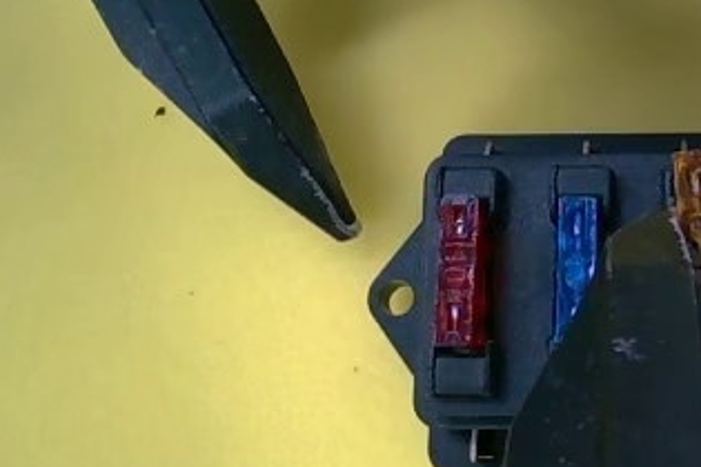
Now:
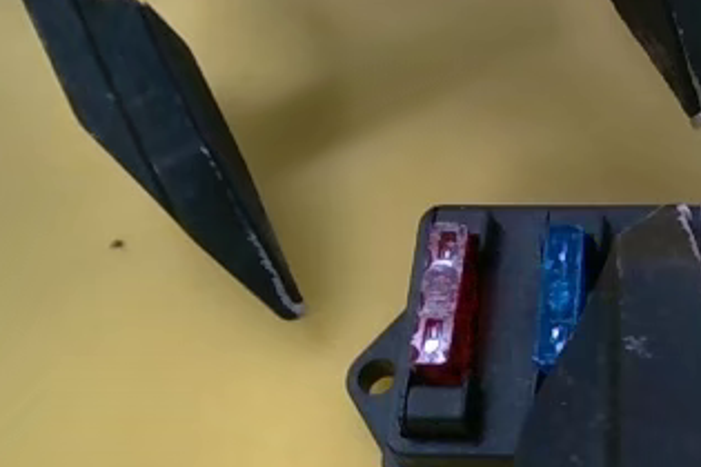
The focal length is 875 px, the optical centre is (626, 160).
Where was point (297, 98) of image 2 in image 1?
out of view
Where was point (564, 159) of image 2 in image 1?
[604, 55]
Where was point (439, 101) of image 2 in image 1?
out of view
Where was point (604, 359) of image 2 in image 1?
on the gripper
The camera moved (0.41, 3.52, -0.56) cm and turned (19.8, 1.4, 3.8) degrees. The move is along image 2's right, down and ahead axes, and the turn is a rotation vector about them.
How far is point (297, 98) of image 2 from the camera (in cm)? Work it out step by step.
In image 1: out of view, so can't triangulate
Depth ≈ 16.2 cm
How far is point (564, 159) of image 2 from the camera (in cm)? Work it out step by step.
In image 1: (604, 55)
Lens distortion: small
Without the rotation = (604, 55) rotated by (-19.8, -1.4, -3.8) degrees = (585, 364)
Disparity in y = 364 − 159 = 205 px
Pixels from centre = 364 − 160 = 204 px
Depth = (focal length × move down − pixels from centre × move ahead) / disparity = (875 × 3.52 − 204 × (-0.56)) / 205 = (3080 − (-114.24)) / 205 = 3194.24 / 205 = 15.6 cm
